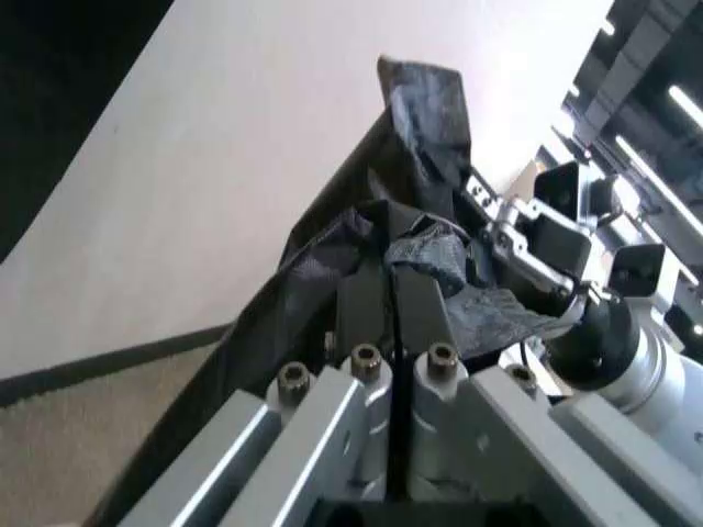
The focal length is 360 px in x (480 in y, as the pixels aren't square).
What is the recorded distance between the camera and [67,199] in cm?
44.9

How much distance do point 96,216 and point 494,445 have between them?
58.1 centimetres

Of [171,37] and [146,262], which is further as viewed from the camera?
[146,262]

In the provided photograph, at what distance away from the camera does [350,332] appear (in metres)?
0.101

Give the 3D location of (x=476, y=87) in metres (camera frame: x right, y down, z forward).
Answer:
(0.445, -0.473, 1.246)

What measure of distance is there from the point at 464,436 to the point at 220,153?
592mm

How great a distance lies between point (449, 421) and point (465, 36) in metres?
1.048

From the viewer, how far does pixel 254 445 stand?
73 mm

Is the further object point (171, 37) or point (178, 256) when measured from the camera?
point (178, 256)

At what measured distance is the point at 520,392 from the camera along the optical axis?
74mm

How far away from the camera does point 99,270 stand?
1.846 feet

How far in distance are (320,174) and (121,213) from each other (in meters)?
0.465

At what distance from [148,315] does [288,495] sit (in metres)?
0.801

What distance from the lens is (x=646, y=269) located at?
1.019 feet

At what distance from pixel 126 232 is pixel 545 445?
0.628 metres

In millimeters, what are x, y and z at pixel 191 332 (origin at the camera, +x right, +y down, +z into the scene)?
(-413, 129, 924)

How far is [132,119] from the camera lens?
44.5 cm

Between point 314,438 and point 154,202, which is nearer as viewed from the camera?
point 314,438

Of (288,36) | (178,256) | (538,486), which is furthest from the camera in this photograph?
(178,256)

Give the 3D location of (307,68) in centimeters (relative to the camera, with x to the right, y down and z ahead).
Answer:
(-7.5, -25.8, 61.6)

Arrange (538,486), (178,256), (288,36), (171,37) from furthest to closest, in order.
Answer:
(178,256) → (288,36) → (171,37) → (538,486)

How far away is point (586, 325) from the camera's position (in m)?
0.268

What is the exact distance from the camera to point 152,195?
0.547 m
